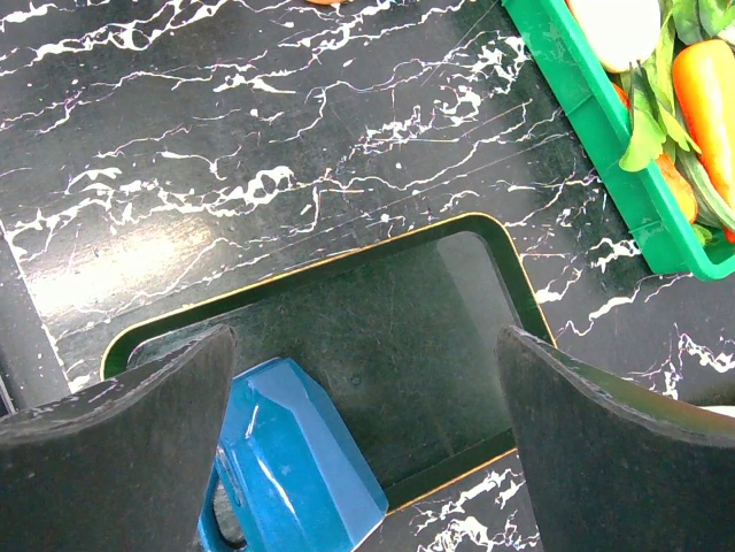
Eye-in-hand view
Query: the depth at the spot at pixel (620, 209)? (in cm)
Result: 41.8 cm
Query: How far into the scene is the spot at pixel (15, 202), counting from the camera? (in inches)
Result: 12.3 in
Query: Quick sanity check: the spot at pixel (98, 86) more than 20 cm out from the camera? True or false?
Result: true
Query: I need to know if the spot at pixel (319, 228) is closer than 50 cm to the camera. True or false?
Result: true
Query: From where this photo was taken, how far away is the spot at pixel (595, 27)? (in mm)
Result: 373 mm
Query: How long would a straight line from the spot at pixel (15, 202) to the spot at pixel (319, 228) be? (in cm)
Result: 21.5 cm
